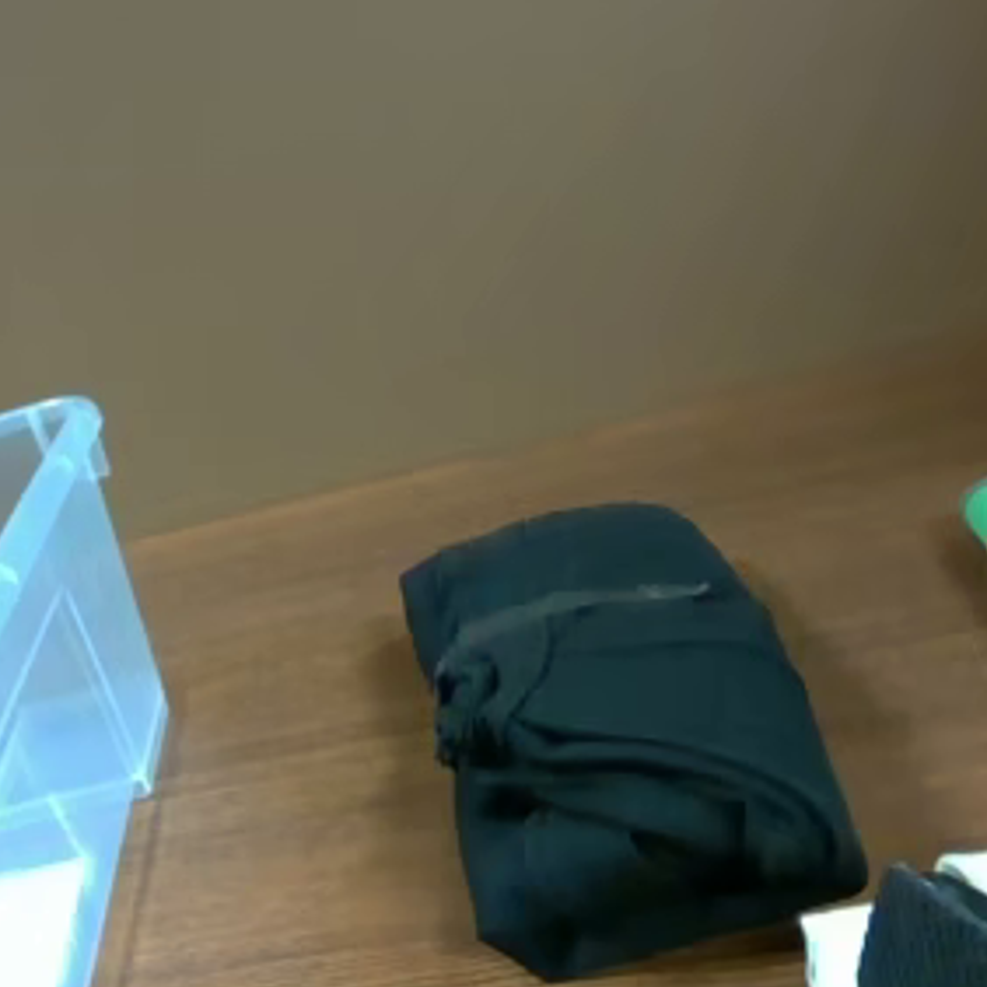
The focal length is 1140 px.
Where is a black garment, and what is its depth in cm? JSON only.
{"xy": [656, 834], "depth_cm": 28.6}
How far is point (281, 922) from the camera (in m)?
0.35
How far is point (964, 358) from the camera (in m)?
0.55
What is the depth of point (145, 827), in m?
0.42
